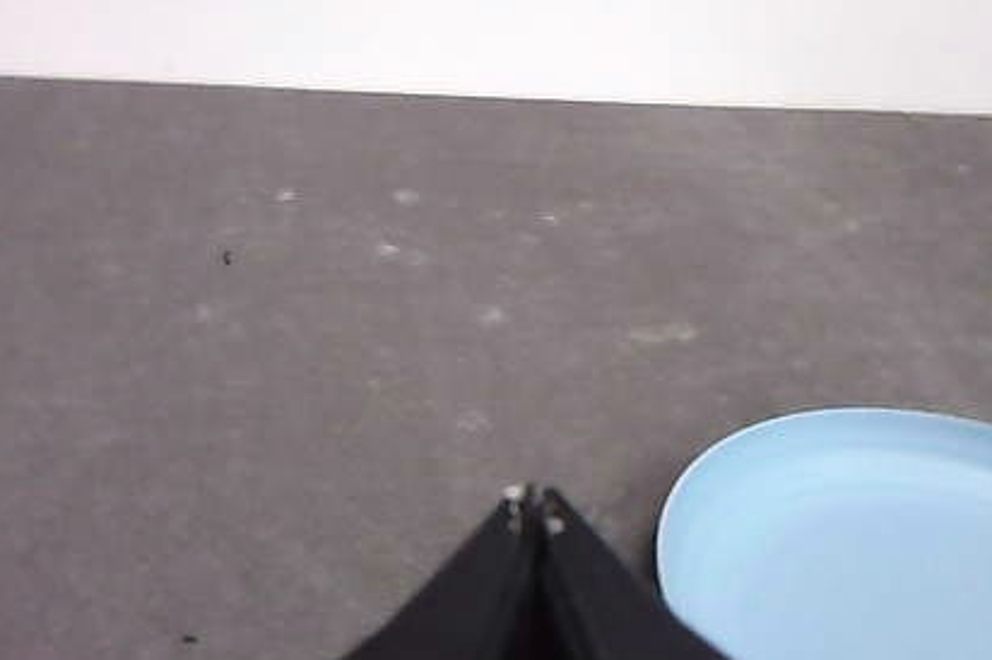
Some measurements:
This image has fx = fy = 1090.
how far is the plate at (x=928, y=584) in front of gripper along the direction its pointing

About 7.1 in.

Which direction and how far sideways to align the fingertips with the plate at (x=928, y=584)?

Right 4.9 in.

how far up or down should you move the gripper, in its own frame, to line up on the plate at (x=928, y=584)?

Down 5.2 in.

